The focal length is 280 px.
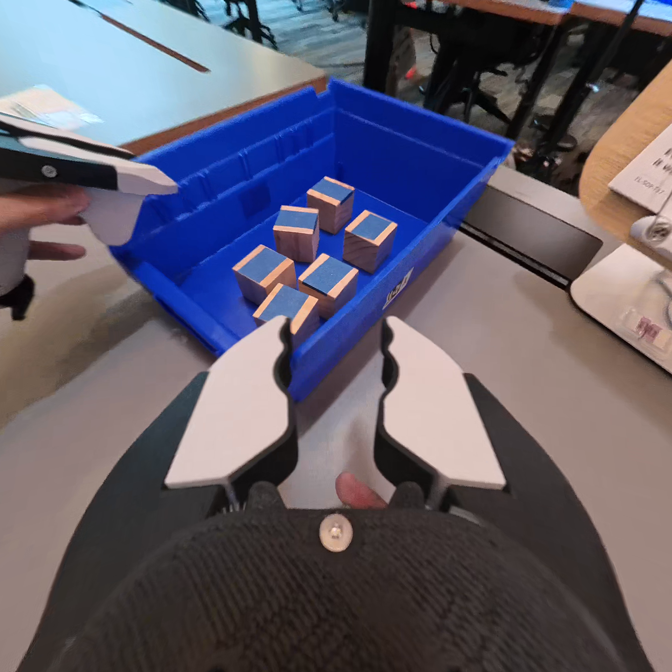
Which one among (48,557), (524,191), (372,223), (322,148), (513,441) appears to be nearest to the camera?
(513,441)

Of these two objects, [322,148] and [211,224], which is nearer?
[211,224]

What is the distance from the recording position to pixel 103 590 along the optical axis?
46mm

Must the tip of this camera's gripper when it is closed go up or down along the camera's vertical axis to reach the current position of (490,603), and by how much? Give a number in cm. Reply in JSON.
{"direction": "down", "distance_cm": 4.7}

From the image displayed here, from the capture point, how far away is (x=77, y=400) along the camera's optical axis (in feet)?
0.73

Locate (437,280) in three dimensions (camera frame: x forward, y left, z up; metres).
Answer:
(0.301, -0.108, 0.059)

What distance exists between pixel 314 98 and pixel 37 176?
0.27 meters

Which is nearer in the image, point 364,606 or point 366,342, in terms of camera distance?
point 364,606

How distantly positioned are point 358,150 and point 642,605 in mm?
452

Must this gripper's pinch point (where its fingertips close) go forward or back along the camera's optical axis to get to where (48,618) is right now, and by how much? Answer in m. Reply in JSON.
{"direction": "back", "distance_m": 0.101}

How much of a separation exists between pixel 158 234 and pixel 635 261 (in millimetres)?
498

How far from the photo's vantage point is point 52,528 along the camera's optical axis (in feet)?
0.59

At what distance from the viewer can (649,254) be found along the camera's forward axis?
7.98 inches

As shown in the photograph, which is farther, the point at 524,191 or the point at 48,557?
the point at 524,191

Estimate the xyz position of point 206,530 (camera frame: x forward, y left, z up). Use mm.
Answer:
(50, 23, -35)

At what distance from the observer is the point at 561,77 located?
8.253ft

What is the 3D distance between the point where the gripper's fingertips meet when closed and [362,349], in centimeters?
11.4

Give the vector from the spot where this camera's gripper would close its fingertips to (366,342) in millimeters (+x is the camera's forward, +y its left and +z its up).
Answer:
(114, -28, -13)

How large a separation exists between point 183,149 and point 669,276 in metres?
0.49

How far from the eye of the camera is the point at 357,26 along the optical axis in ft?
10.58

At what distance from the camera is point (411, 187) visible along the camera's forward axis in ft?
1.08

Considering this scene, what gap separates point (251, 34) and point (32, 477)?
352.3 centimetres

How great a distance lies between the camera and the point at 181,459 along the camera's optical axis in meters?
0.07

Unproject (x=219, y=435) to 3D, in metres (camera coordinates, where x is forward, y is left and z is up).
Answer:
(0.072, 0.030, -0.025)

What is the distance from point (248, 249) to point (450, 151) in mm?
231

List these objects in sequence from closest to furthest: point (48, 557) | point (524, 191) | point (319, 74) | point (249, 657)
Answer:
point (249, 657) < point (48, 557) < point (524, 191) < point (319, 74)

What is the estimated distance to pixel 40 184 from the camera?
169 mm
